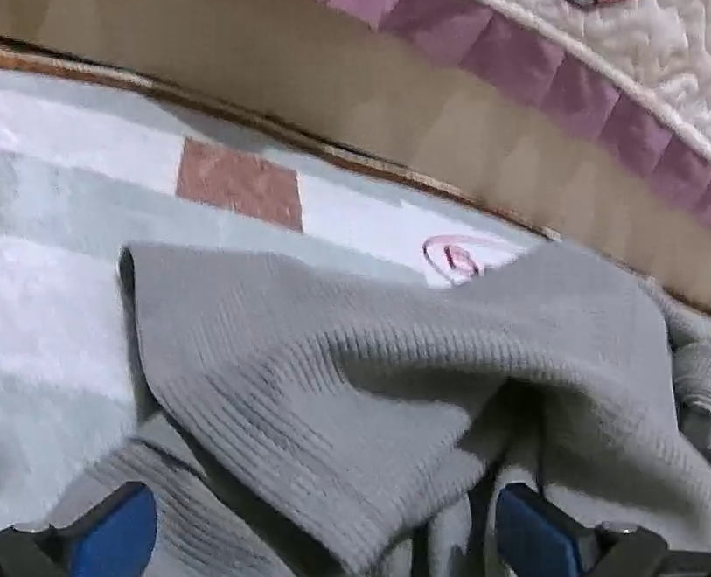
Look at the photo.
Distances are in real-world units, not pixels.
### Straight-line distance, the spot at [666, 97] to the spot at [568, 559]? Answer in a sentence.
The spot at [666, 97] and the spot at [568, 559] are 45 centimetres apart.

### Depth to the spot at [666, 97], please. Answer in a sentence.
The camera sees the spot at [666, 97] at a depth of 45 centimetres.

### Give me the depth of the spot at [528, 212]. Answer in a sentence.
From the viewpoint of this photo, the spot at [528, 212] is 49 centimetres away.

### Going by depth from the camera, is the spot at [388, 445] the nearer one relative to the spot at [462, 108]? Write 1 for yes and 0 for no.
1

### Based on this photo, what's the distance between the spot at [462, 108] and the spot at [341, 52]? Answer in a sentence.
A string stretched from the spot at [462, 108] to the spot at [341, 52] would measure 9 centimetres.

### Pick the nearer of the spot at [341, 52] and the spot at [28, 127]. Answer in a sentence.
Weighing the spot at [341, 52] against the spot at [28, 127] for camera distance, the nearer is the spot at [28, 127].

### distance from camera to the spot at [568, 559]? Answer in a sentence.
The z-distance from the camera to the spot at [568, 559] is 10 centimetres.

